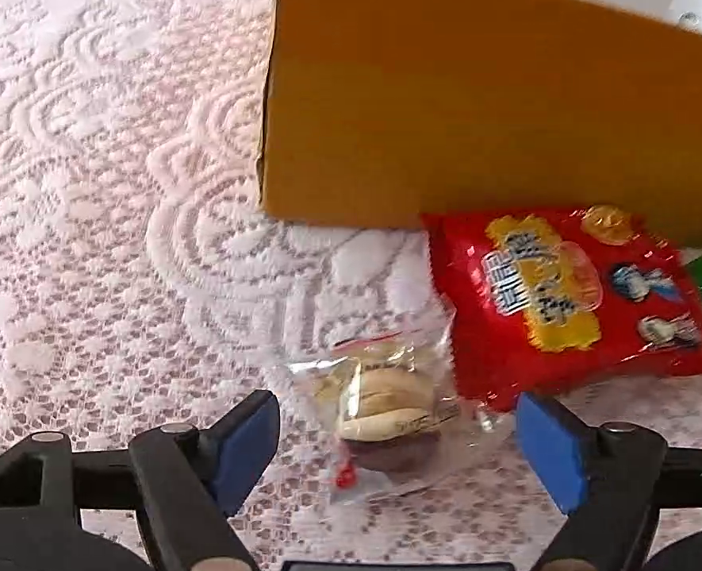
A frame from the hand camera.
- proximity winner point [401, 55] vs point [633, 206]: Point [401, 55]
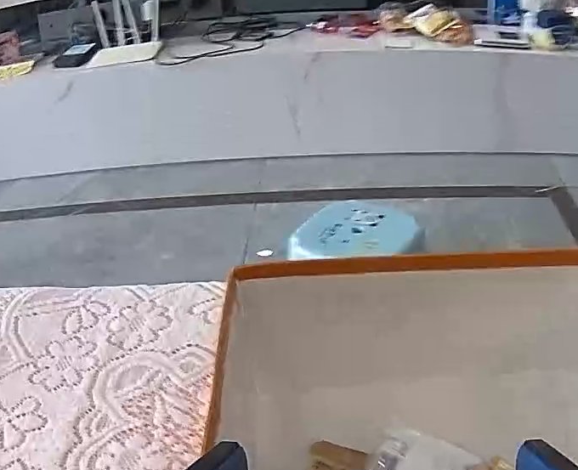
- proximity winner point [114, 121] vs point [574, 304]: Point [574, 304]
